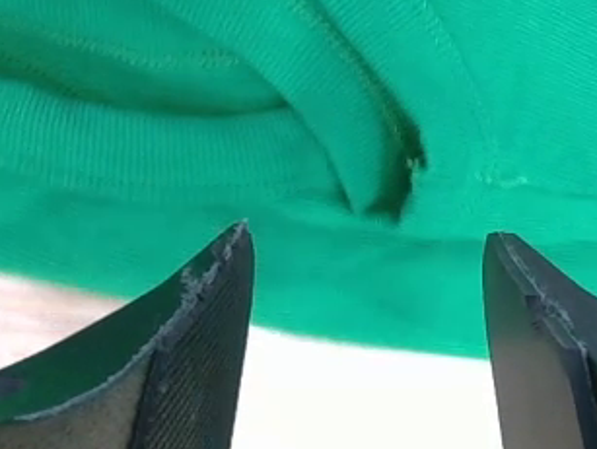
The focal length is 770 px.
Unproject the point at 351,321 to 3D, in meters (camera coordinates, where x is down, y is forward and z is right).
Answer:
(0.029, 0.232, 0.016)

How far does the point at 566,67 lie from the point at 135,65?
12.5 cm

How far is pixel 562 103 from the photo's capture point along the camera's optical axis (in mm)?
222

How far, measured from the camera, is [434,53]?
0.206 meters

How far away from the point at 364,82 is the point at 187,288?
0.109 m

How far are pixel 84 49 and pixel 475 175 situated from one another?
4.45 inches

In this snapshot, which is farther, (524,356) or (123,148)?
(123,148)

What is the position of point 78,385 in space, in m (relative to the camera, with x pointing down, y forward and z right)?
(0.017, 0.084, -0.022)

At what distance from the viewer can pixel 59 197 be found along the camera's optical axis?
0.212m

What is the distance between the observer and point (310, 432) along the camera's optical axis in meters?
0.238

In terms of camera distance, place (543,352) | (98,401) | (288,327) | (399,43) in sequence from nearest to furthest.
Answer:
(98,401) < (543,352) < (399,43) < (288,327)

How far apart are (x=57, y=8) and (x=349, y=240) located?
0.102 m

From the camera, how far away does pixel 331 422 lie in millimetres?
239

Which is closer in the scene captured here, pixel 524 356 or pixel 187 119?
pixel 524 356

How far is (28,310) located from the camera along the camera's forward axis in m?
0.221

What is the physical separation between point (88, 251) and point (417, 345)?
10.0 cm

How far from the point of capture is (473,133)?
0.214m

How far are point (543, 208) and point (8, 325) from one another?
0.511ft

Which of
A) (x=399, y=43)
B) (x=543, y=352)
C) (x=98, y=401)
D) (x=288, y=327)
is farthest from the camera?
(x=288, y=327)

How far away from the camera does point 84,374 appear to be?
87 millimetres

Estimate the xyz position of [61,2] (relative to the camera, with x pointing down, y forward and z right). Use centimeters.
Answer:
(-5.8, 20.4, -6.2)

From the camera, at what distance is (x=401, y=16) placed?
20.3 cm

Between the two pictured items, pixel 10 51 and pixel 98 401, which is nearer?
pixel 98 401
